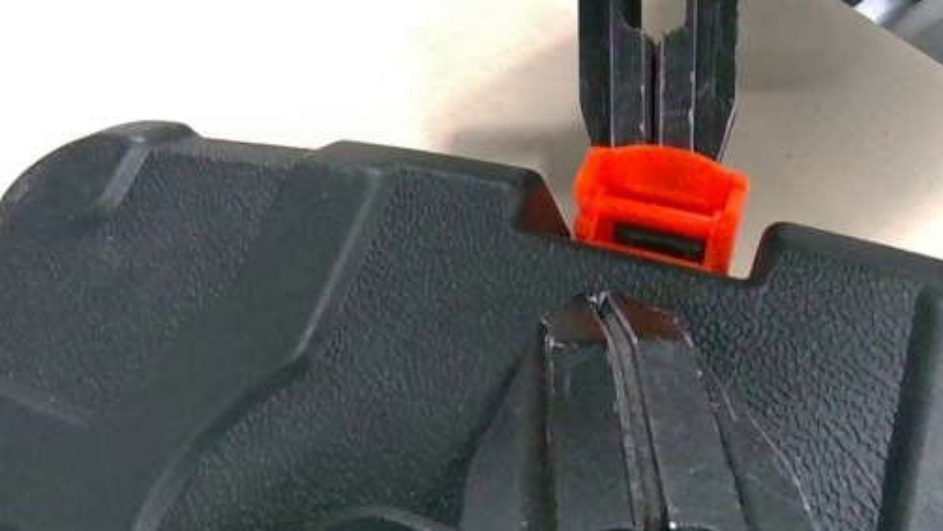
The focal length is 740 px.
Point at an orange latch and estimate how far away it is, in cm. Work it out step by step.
Pixel: (658, 203)
Endpoints: (574, 183), (741, 220)
Apparent span = sqrt((741 - 574)**2 + (220 - 183)**2) = 171 px
Real span ~ 2.8 cm
Distance = focal length * real span / apparent span = 740 * 2.8 / 171 = 12.1 cm
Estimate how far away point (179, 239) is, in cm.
12.1
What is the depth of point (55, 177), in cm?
12.7
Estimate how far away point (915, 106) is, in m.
0.17
